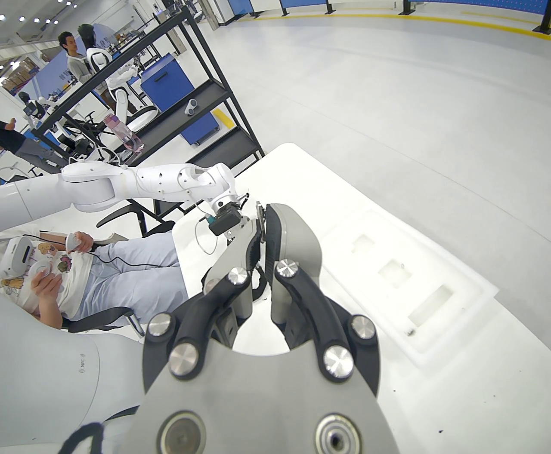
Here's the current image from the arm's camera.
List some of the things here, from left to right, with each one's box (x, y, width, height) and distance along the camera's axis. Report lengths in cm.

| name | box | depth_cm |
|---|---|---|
| black metal shelf cart | [32, 6, 233, 216] | 125.3 |
| black office chair | [62, 205, 113, 132] | 69.6 |
| white humanoid robot | [87, 47, 72, 85] | 207.0 |
| clear pink water bottle | [103, 114, 41, 46] | 106.6 |
| blue cabinet | [141, 54, 77, 90] | 165.1 |
| white foam tray | [321, 206, 177, 160] | 39.6 |

